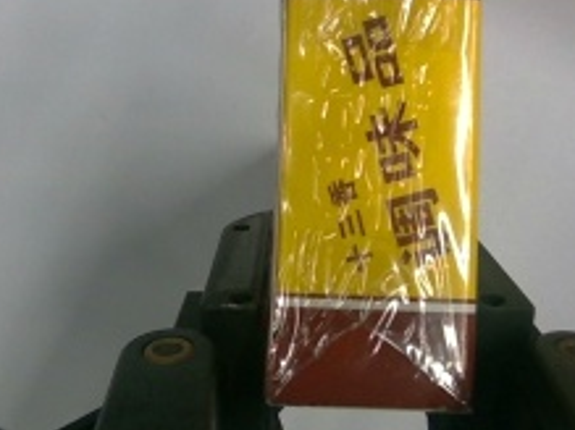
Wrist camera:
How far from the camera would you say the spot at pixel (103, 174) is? 18.9 cm
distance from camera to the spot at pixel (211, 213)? 18.9 cm
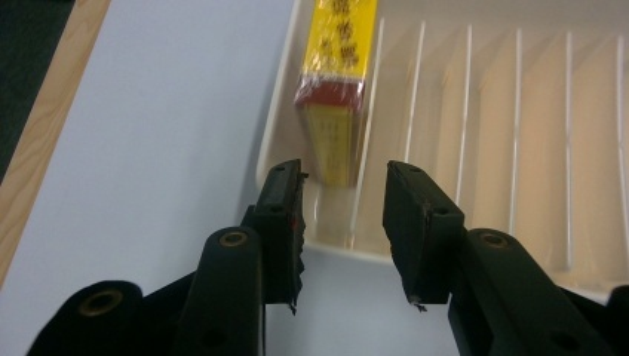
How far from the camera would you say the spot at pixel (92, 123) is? 27.1 cm
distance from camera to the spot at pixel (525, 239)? 19.9 cm
